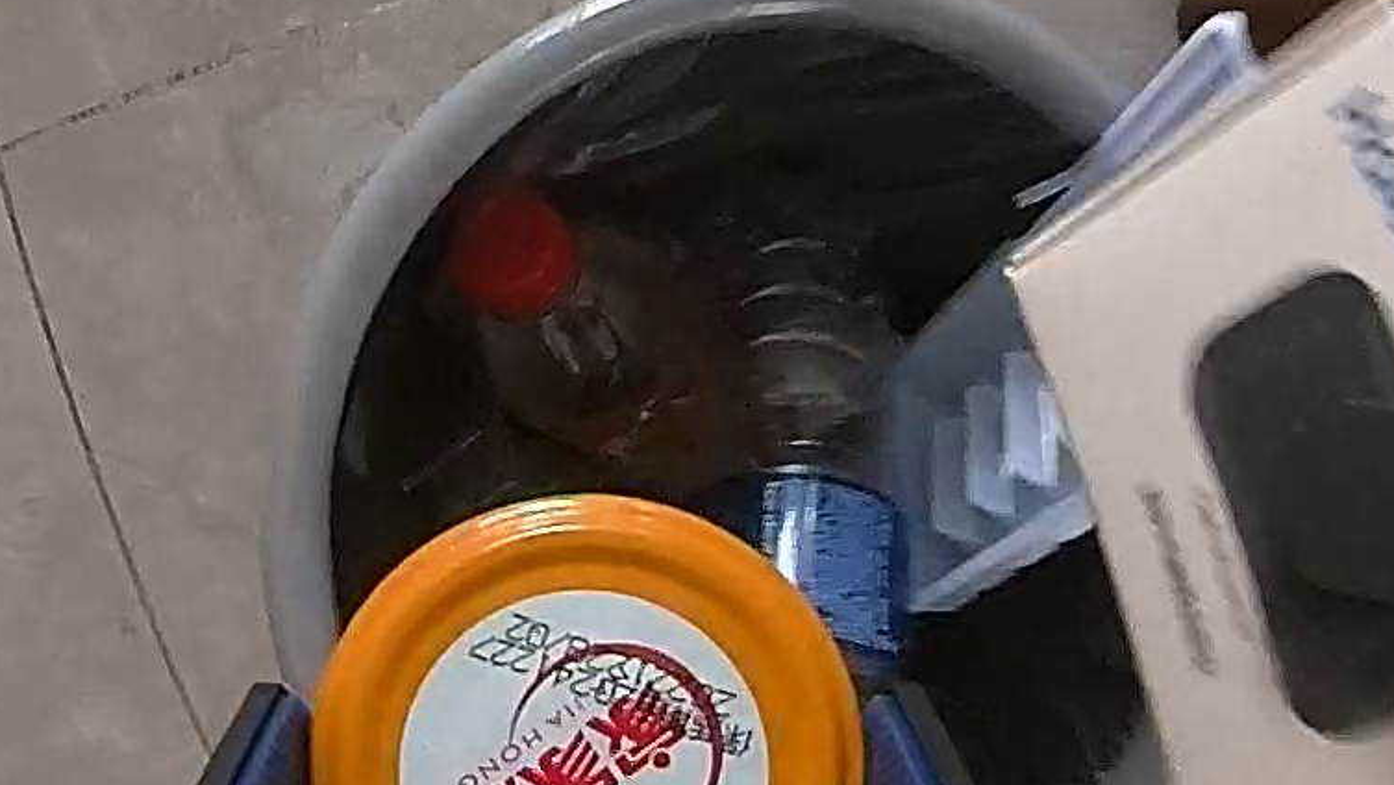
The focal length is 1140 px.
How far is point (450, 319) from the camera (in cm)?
28.1
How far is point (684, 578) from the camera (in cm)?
11.7
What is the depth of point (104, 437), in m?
0.428
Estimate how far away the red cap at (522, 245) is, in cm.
26.7
